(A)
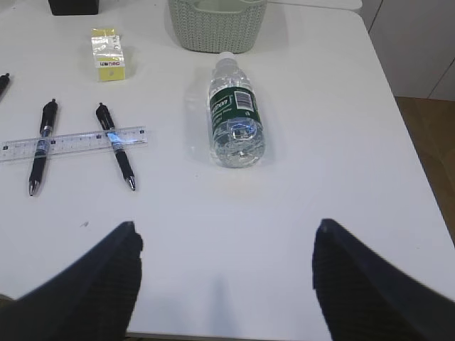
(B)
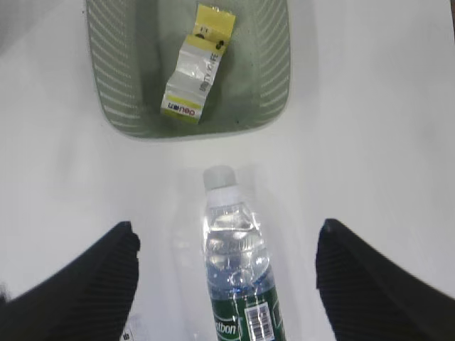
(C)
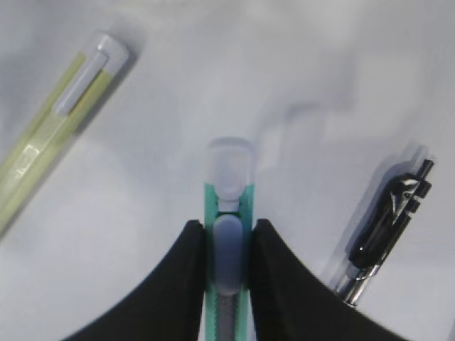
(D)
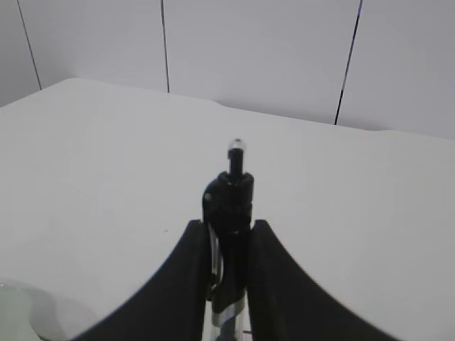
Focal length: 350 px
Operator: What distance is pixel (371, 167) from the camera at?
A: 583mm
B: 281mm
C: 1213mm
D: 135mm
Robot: A: 583mm
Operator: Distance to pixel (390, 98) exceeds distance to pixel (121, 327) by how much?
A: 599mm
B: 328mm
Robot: A: 599mm
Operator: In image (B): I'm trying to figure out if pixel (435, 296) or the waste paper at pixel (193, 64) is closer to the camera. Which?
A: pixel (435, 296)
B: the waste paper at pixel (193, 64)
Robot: A: pixel (435, 296)
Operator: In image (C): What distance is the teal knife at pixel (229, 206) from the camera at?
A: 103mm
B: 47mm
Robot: A: 103mm
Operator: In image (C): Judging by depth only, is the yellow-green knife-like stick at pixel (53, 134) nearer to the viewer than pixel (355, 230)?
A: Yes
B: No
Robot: A: Yes
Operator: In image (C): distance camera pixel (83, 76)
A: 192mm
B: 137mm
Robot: B: 137mm
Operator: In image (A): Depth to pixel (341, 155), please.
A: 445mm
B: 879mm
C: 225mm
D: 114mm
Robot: A: 445mm
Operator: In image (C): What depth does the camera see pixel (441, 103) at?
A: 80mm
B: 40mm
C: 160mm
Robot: C: 160mm
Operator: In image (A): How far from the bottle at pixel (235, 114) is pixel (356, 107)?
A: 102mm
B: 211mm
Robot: B: 211mm
